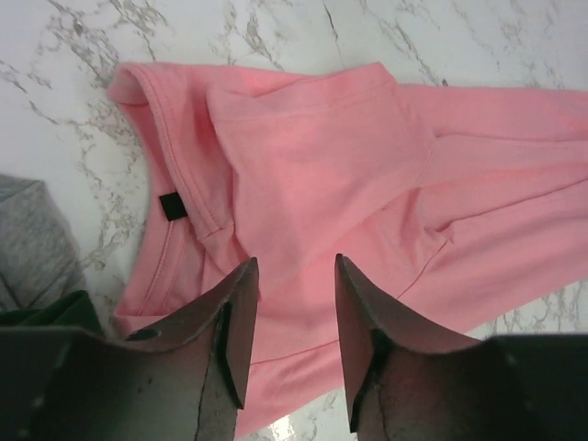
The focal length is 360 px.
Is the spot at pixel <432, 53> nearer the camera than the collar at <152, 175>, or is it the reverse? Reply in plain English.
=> Weighing the spot at pixel <432, 53> against the collar at <152, 175> for camera distance, the nearer is the collar at <152, 175>.
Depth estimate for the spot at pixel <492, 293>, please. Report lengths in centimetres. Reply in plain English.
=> The distance between the lens and the spot at pixel <492, 293> is 31.2 centimetres.
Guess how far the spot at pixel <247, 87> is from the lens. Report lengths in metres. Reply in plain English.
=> The estimated depth of the spot at pixel <247, 87> from the camera is 0.236 metres.
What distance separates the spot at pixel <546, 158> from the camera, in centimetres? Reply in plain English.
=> Along the camera's viewing axis, the spot at pixel <546, 158> is 38.6 centimetres out.
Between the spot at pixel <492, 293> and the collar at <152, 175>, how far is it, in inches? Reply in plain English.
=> Taking depth into account, the collar at <152, 175> and the spot at pixel <492, 293> are 11.4 inches apart.
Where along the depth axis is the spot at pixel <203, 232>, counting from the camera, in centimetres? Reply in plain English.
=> The distance from the camera to the spot at pixel <203, 232> is 20.6 centimetres.
